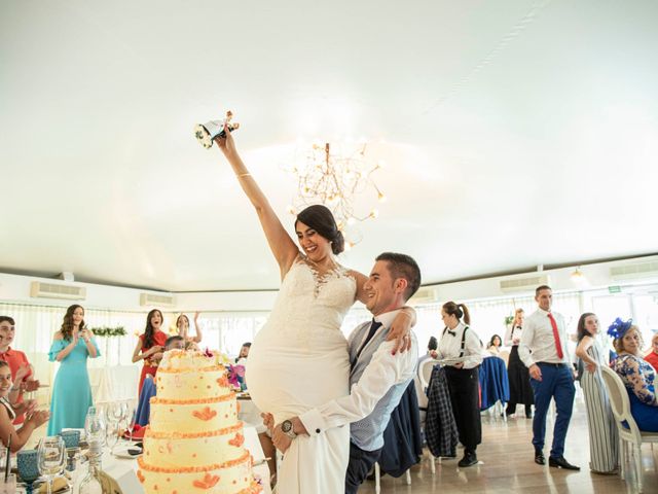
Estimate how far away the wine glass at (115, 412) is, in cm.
235.2
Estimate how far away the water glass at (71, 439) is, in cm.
207.2
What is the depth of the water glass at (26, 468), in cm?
158.3
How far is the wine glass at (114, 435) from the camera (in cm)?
227.9
